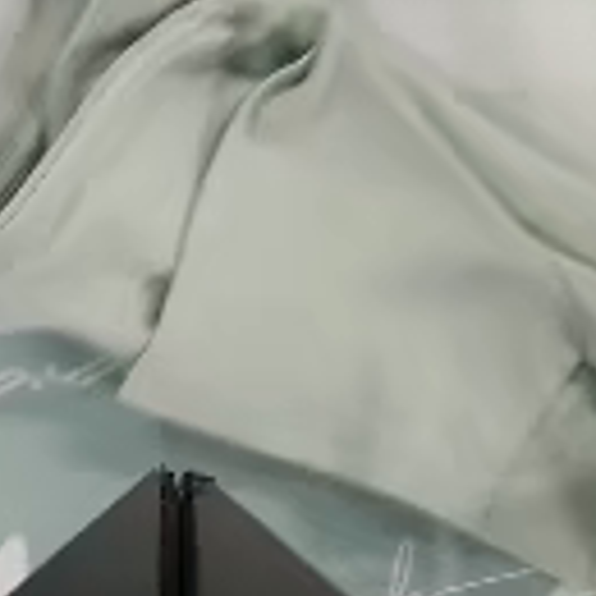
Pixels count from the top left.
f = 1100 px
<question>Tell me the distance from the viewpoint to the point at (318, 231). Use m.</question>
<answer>~0.448 meters</answer>
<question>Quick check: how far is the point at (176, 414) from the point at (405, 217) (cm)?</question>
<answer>~13.0 centimeters</answer>
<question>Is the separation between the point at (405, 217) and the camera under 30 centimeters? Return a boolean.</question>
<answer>false</answer>
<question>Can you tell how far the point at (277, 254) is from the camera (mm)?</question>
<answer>~439 millimeters</answer>
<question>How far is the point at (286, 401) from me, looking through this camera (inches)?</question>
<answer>~17.3 inches</answer>
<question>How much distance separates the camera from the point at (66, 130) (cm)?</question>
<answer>~39.8 centimeters</answer>
